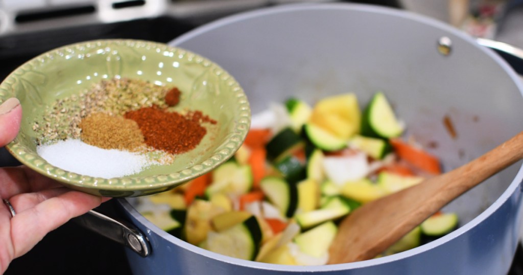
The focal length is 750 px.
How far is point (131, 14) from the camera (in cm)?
61.0
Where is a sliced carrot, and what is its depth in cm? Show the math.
Position in the image: (416, 156)
Edges: (390, 141), (441, 170)
Span in pixels = √((441 − 390)² + (170 − 141)²) = 59 px
Real span ≈ 4.2 cm
Distance from the camera = focal length × real span / span in pixels = 750 × 4.2 / 59 = 53.4 cm
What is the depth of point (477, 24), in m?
0.74
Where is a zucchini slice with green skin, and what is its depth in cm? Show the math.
Position in the image: (237, 240)
Edges: (204, 247), (261, 235)
Span in pixels = √((261 − 204)² + (247 − 235)²) = 58 px
Real span ≈ 3.4 cm
Distance from the camera = focal length × real span / span in pixels = 750 × 3.4 / 58 = 44.0 cm
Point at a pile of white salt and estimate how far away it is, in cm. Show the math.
Position in the image: (92, 159)
Edges: (37, 151), (155, 163)
Span in pixels = √((155 − 37)² + (163 − 151)²) = 119 px
Real span ≈ 6.0 cm
Distance from the camera = focal length × real span / span in pixels = 750 × 6.0 / 119 = 37.8 cm
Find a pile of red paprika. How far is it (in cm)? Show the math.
Position in the image: (171, 125)
Edges: (124, 116), (205, 133)
Span in pixels = √((205 − 124)² + (133 − 116)²) = 83 px
Real span ≈ 4.5 cm
Distance from the camera = focal length × real span / span in pixels = 750 × 4.5 / 83 = 40.7 cm
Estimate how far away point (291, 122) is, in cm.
56.5
